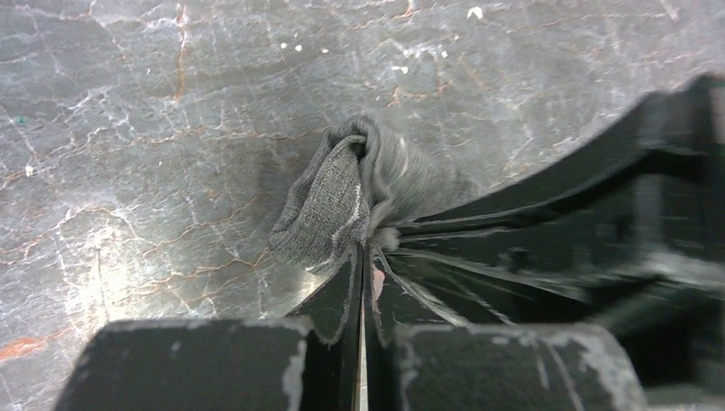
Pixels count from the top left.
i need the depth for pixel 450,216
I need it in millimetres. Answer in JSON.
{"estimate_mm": 142}
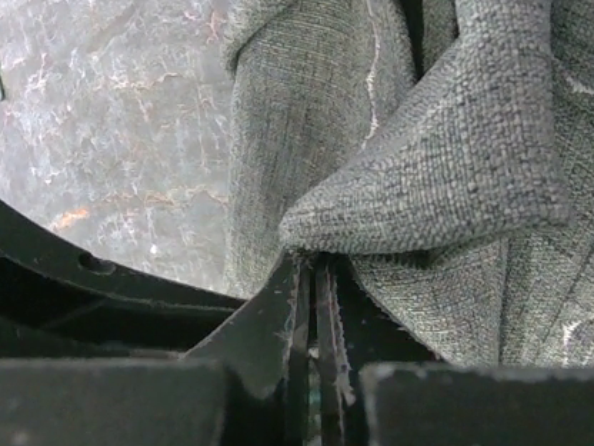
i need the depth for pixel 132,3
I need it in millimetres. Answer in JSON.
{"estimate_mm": 274}
